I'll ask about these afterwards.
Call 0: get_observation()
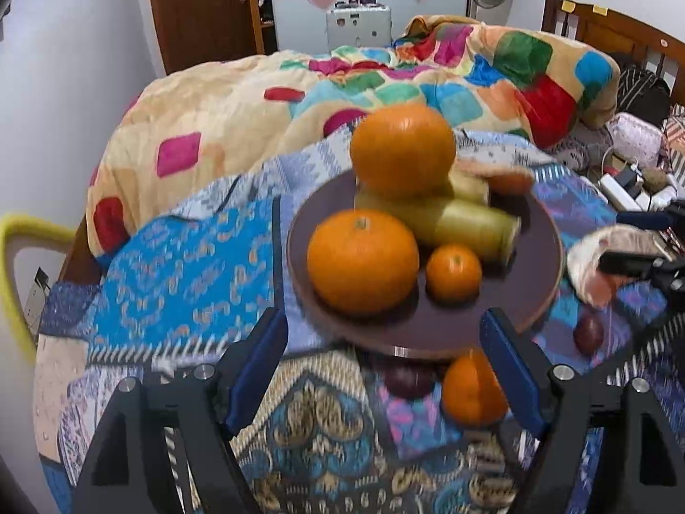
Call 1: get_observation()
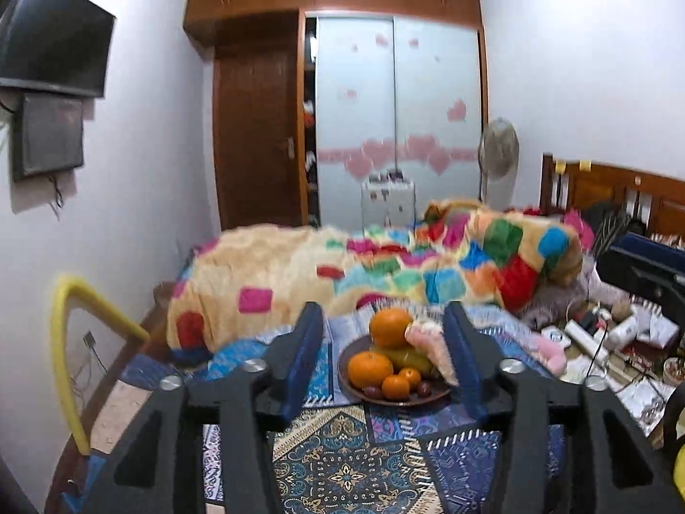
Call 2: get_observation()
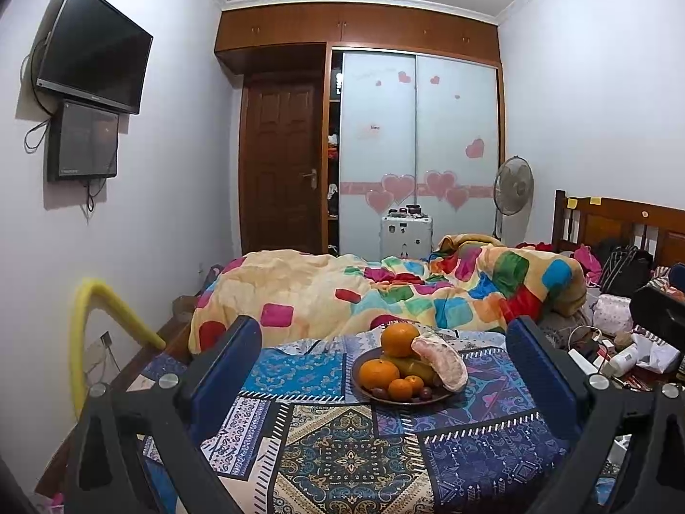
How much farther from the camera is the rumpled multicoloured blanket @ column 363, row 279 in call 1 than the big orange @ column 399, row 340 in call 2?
312 mm
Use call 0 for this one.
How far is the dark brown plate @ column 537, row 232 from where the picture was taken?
201 mm
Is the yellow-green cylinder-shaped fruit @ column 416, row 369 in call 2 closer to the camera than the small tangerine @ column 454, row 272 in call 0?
nope
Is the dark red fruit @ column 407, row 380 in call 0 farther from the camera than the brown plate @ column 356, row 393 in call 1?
nope
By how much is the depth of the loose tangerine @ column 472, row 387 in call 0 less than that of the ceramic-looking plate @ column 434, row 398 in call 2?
279 mm
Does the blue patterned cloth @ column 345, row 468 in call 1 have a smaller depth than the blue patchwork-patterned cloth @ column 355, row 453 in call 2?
yep
